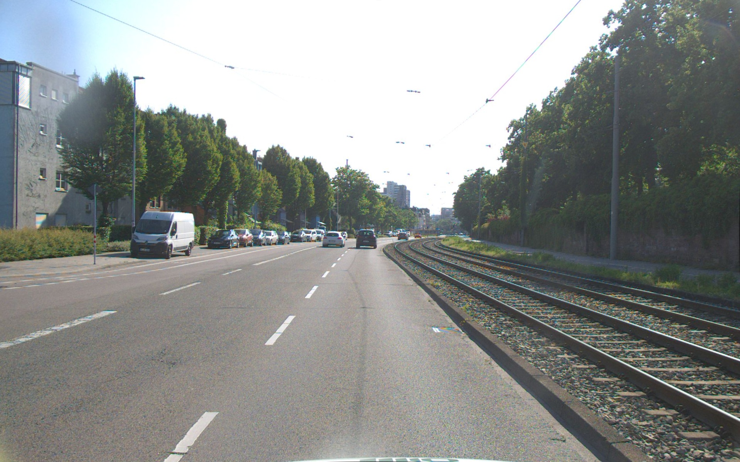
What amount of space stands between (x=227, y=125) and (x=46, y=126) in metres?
22.4

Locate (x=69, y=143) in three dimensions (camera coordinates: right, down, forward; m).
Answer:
(-18.06, -4.70, 36.61)

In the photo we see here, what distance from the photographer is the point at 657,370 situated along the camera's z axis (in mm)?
7589

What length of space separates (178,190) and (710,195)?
131 ft

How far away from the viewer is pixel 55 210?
42.0 meters

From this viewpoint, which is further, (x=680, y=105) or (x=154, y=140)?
(x=154, y=140)

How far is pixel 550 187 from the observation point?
61546 millimetres

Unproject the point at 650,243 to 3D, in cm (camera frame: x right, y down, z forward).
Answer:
(1309, 71, 2966)

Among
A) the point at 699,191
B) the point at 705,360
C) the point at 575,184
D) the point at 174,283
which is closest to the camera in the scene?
the point at 705,360

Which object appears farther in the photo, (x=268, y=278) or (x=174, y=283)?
(x=268, y=278)

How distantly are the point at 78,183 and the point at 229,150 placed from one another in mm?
22698

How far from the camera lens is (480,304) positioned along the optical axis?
1401 centimetres

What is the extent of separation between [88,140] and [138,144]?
3323 millimetres

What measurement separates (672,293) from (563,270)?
348 inches

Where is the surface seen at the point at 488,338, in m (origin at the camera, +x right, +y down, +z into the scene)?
(1.58, 1.50, 8.76)

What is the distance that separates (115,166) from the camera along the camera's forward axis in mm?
38463

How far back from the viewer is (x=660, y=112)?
1369 inches

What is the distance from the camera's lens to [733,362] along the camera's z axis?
7674mm

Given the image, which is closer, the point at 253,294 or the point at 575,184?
the point at 253,294

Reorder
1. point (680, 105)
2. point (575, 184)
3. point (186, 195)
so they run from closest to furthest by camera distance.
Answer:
point (680, 105), point (186, 195), point (575, 184)

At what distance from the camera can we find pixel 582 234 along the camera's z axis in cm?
3863

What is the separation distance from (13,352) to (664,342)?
8.99 metres

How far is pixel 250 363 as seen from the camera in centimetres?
719
